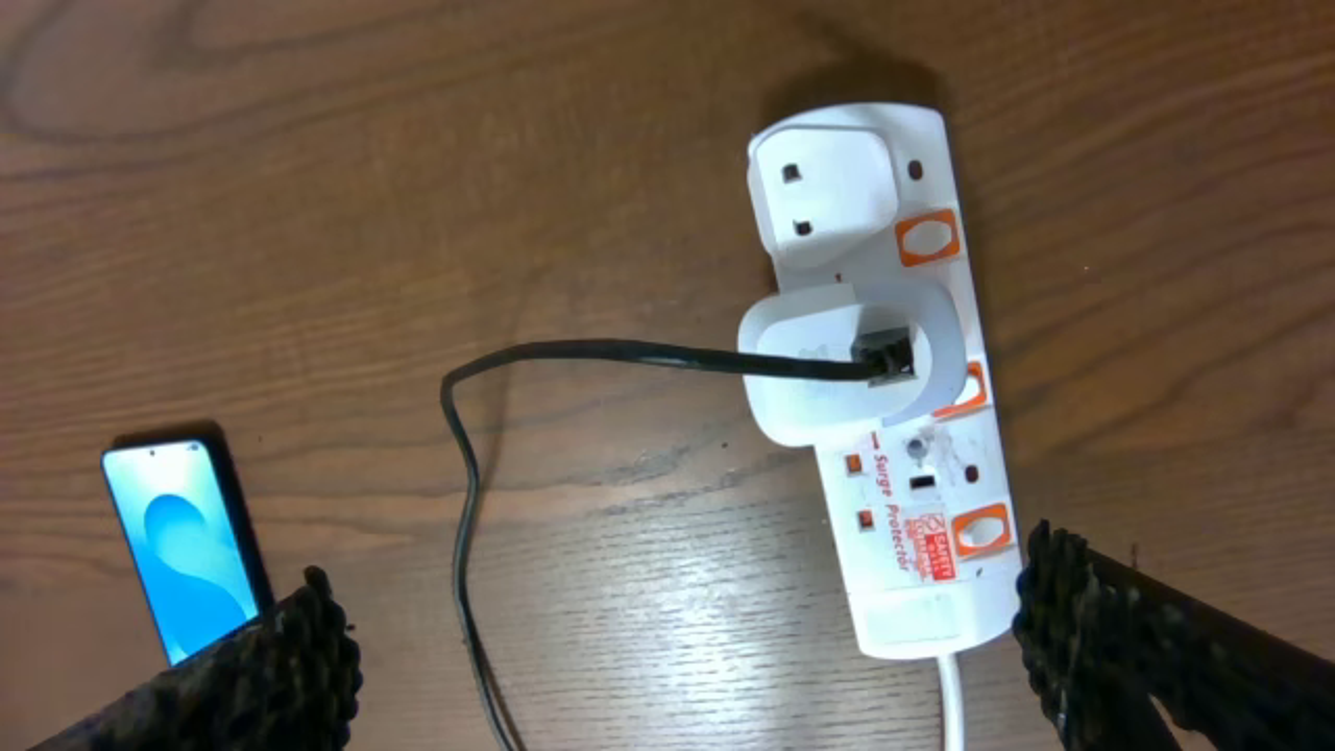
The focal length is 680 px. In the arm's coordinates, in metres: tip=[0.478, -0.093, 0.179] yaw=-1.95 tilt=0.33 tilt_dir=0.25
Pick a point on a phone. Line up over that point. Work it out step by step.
Phone: at (170, 470)
Spot straight below the gripper: (745, 414)
Gap right in the image ≈ -0.294 m
Gap up in the image ≈ -0.056 m
Image right, in the arm's axes = (cos(yaw), sin(yaw)) = (cos(-1.95), sin(-1.95)) = (-0.370, -0.929)
Image up, in the arm's axes = (-sin(yaw), cos(yaw)) = (0.929, -0.370)
Move = gap right × image right + gap up × image up = -0.294 × (-0.370, -0.929) + (-0.056) × (0.929, -0.370) = (0.057, 0.294) m
New position = tip + move = (0.478, -0.093) + (0.057, 0.294) = (0.535, 0.201) m
Distance to move = √(0.057² + 0.294²) = 0.299 m
Lined up before moving (within 0.02 m)? 0.299 ≥ 0.02, so no
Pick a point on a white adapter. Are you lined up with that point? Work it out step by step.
White adapter: at (856, 199)
Spot straight below the gripper: (745, 414)
Gap right in the image ≈ 0.033 m
Gap up in the image ≈ 0.070 m
Image right, in the arm's axes = (cos(yaw), sin(yaw)) = (cos(-1.95), sin(-1.95)) = (-0.370, -0.929)
Image up, in the arm's axes = (-sin(yaw), cos(yaw)) = (0.929, -0.370)
Move = gap right × image right + gap up × image up = 0.033 × (-0.370, -0.929) + 0.070 × (0.929, -0.370) = (0.053, -0.057) m
New position = tip + move = (0.478, -0.093) + (0.053, -0.057) = (0.531, -0.150) m
Distance to move = √(0.053² + (-0.057)²) = 0.078 m
Lined up (within 0.02 m)? 0.078 ≥ 0.02, so no
